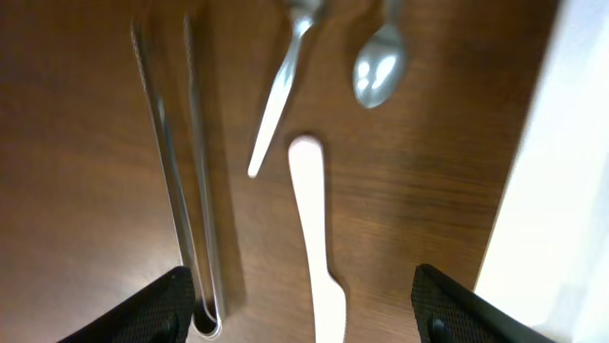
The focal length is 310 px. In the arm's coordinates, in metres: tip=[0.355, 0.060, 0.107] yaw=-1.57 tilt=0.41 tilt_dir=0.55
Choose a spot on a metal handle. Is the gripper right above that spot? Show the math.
Metal handle: at (276, 105)
Where the gripper would land: (342, 204)
Error right in the image ≈ -0.045 m
Error up in the image ≈ 0.066 m
Image right, in the arm's axes = (cos(yaw), sin(yaw)) = (cos(-1.57), sin(-1.57)) = (0.001, -1.000)
Image up, in the arm's axes = (-sin(yaw), cos(yaw)) = (1.000, 0.001)
Move = error right × image right + error up × image up = -0.045 × (0.001, -1.000) + 0.066 × (1.000, 0.001) = (0.066, 0.045) m
Goal = tip + move = (0.355, 0.060) + (0.066, 0.045) = (0.421, 0.105) m
Distance to move = √(0.066² + 0.045²) = 0.080 m
Lined up (within 0.02 m)? 0.080 ≥ 0.02, so no
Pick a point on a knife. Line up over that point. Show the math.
Knife: at (314, 249)
Where the gripper would land: (342, 204)
Error right in the image ≈ -0.018 m
Error up in the image ≈ -0.032 m
Image right, in the arm's axes = (cos(yaw), sin(yaw)) = (cos(-1.57), sin(-1.57)) = (0.001, -1.000)
Image up, in the arm's axes = (-sin(yaw), cos(yaw)) = (1.000, 0.001)
Move = error right × image right + error up × image up = -0.018 × (0.001, -1.000) + (-0.032) × (1.000, 0.001) = (-0.032, 0.018) m
Goal = tip + move = (0.355, 0.060) + (-0.032, 0.018) = (0.323, 0.078) m
Distance to move = √((-0.032)² + 0.018²) = 0.037 m
Lined up to begin with (within 0.02 m)? 0.037 ≥ 0.02, so no
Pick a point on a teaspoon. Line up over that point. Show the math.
Teaspoon: at (378, 66)
Where the gripper would land: (342, 204)
Error right in the image ≈ 0.021 m
Error up in the image ≈ 0.088 m
Image right, in the arm's axes = (cos(yaw), sin(yaw)) = (cos(-1.57), sin(-1.57)) = (0.001, -1.000)
Image up, in the arm's axes = (-sin(yaw), cos(yaw)) = (1.000, 0.001)
Move = error right × image right + error up × image up = 0.021 × (0.001, -1.000) + 0.088 × (1.000, 0.001) = (0.088, -0.021) m
Goal = tip + move = (0.355, 0.060) + (0.088, -0.021) = (0.443, 0.039) m
Distance to move = √(0.088² + (-0.021)²) = 0.090 m
Lined up to begin with (within 0.02 m)? 0.090 ≥ 0.02, so no
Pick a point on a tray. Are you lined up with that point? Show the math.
Tray: at (551, 171)
Where the gripper would land: (342, 204)
Error right in the image ≈ 0.121 m
Error up in the image ≈ 0.026 m
Image right, in the arm's axes = (cos(yaw), sin(yaw)) = (cos(-1.57), sin(-1.57)) = (0.001, -1.000)
Image up, in the arm's axes = (-sin(yaw), cos(yaw)) = (1.000, 0.001)
Move = error right × image right + error up × image up = 0.121 × (0.001, -1.000) + 0.026 × (1.000, 0.001) = (0.026, -0.121) m
Goal = tip + move = (0.355, 0.060) + (0.026, -0.121) = (0.381, -0.061) m
Distance to move = √(0.026² + (-0.121)²) = 0.124 m
Lined up (within 0.02 m)? 0.124 ≥ 0.02, so no
